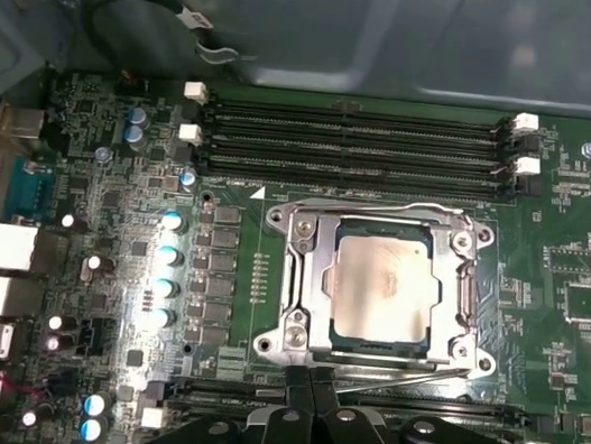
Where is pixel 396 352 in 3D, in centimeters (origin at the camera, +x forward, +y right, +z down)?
(18.8, 4.2, 5.5)

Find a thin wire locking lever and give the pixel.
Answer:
[417,380]

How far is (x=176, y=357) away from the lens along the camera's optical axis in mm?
185

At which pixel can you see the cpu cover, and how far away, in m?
(303, 277), 0.190 m

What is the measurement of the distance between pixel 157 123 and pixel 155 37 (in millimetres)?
40

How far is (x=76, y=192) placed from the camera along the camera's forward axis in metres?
0.20

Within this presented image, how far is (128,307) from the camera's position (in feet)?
0.61

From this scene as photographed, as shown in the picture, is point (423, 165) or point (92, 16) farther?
point (423, 165)

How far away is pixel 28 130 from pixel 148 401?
11.8 centimetres

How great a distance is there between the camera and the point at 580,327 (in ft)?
0.65

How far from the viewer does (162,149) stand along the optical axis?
20.1 cm

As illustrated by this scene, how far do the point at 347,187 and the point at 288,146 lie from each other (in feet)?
0.11

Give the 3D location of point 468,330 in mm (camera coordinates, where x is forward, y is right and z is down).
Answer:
(189, 72, 45)

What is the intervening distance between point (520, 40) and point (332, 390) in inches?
5.68

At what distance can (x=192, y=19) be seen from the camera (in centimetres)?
16.9

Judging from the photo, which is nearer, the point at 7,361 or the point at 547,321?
the point at 7,361

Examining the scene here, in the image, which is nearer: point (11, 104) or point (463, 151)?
point (11, 104)

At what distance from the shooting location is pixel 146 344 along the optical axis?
185 millimetres

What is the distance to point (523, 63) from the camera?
18.2cm
